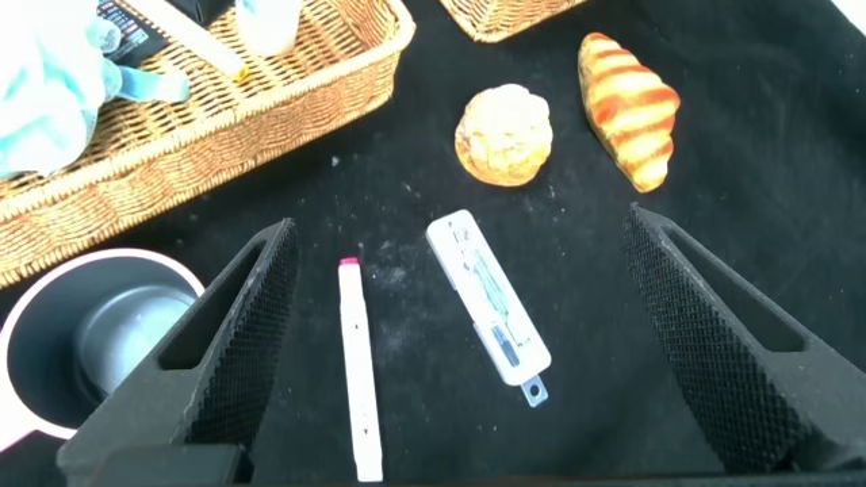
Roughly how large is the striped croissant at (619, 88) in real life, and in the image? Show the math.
Physical size ≈ 13.8 cm
Endpoints: (586, 38), (668, 161)
Size in the image = √((668 - 586)² + (161 - 38)²) = 148 px
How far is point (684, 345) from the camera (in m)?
0.092
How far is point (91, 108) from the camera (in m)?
0.235
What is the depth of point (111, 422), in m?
0.067
